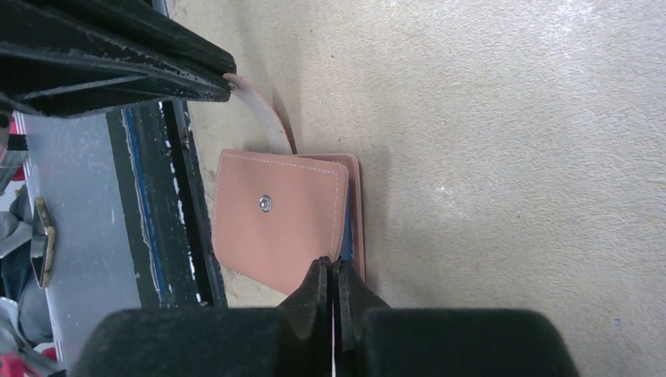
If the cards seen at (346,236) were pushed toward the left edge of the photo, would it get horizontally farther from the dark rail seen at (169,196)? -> No.
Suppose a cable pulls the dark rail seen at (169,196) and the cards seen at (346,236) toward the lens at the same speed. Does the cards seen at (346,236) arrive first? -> Yes.
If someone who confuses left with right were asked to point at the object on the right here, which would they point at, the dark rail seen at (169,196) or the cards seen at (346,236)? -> The dark rail.
